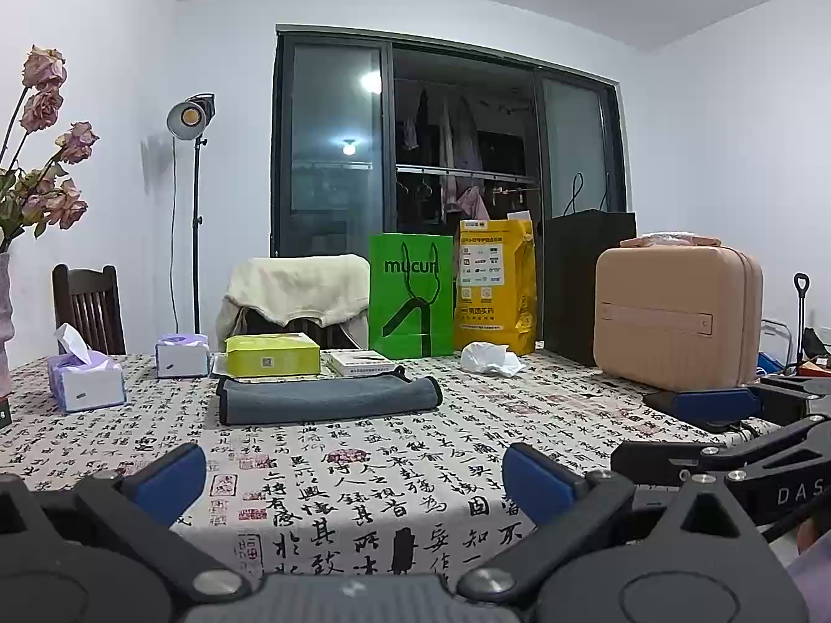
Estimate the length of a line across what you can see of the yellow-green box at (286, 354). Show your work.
True span ≈ 16.5 cm
Endpoints: (227, 356), (319, 353)
Span in pixels = √((319 − 227)² + (356 − 353)²) = 92 px
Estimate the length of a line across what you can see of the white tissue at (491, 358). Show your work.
True span ≈ 11.3 cm
Endpoints: (461, 355), (521, 362)
Span in pixels = √((521 − 461)² + (362 − 355)²) = 60 px
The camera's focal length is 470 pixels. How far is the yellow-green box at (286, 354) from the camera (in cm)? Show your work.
Distance = focal length × true span ÷ span in pixels = 470 × 16.5 ÷ 92 = 84.3 cm
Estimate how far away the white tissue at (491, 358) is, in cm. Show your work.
Distance = focal length × true span ÷ span in pixels = 470 × 11.3 ÷ 60 = 88.5 cm
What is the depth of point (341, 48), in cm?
232.8
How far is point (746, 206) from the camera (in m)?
2.166
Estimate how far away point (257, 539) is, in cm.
31.5
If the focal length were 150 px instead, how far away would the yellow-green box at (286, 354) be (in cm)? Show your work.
Distance = focal length × true span ÷ span in pixels = 150 × 16.5 ÷ 92 = 26.9 cm
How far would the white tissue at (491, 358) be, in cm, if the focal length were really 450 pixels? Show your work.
Distance = focal length × true span ÷ span in pixels = 450 × 11.3 ÷ 60 = 84.8 cm
